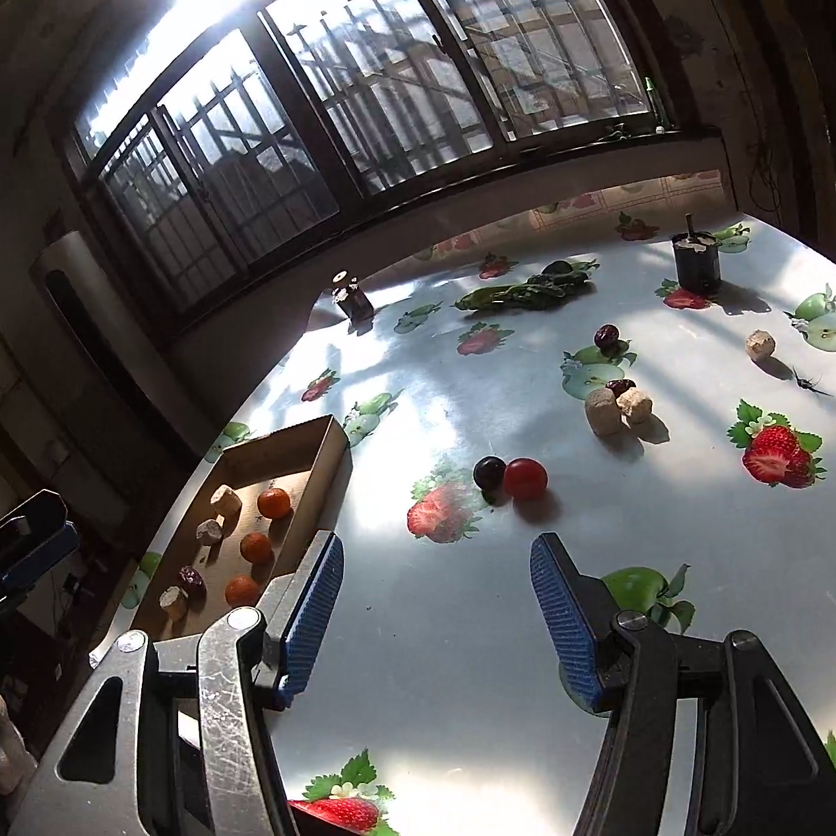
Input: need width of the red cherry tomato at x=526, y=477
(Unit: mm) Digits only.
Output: 31
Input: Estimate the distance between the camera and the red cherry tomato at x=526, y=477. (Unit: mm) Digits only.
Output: 277
